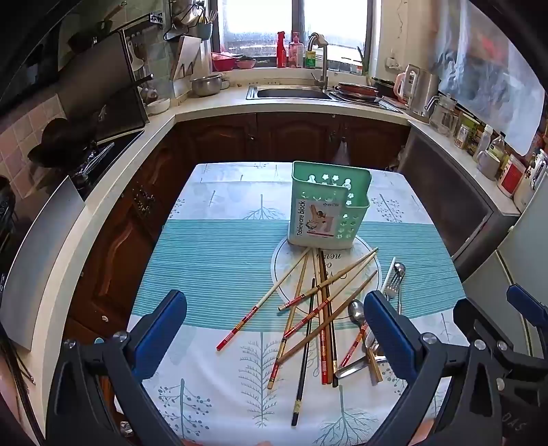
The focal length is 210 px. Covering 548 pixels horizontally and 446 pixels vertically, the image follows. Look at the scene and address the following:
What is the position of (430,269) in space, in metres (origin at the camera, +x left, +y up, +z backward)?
(-0.339, -0.078, -0.353)

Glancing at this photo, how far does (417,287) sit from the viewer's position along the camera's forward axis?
32.9cm

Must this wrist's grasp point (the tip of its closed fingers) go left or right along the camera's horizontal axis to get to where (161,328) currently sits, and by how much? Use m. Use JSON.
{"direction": "left", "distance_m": 0.052}

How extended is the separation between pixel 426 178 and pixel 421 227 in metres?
0.51

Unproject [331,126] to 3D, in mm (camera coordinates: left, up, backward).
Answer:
(-263, 473, -835)

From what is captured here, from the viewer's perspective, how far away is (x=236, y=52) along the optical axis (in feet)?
3.33

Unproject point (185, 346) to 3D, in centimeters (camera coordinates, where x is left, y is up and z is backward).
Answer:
(13.2, -17.4, -26.8)

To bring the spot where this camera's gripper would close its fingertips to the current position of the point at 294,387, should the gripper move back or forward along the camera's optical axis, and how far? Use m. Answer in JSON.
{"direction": "forward", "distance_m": 0.103}

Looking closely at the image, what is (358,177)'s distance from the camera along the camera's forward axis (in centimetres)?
33.6

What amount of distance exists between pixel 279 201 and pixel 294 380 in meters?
0.37

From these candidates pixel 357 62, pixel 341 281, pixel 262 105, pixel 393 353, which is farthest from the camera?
pixel 357 62

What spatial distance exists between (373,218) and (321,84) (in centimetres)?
104.9

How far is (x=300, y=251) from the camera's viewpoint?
390 millimetres

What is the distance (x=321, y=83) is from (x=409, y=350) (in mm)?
1379

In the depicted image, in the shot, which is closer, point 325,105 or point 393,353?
point 393,353

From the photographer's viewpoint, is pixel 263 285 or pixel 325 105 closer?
pixel 263 285

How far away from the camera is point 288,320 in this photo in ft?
0.99

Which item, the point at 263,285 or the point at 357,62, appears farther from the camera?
the point at 357,62

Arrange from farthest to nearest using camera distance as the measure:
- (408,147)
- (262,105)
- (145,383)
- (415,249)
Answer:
(408,147), (262,105), (415,249), (145,383)

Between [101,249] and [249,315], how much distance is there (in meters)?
0.37

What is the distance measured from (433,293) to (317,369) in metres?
0.27

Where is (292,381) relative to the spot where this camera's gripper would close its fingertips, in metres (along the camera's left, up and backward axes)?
(-0.028, -0.172, -0.109)

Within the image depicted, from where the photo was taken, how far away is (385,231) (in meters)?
0.42

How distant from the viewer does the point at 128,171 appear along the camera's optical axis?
1.513 ft

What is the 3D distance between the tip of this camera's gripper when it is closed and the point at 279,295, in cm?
21.3

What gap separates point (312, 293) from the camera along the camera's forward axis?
331 mm

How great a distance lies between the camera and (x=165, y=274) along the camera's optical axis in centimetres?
35.2
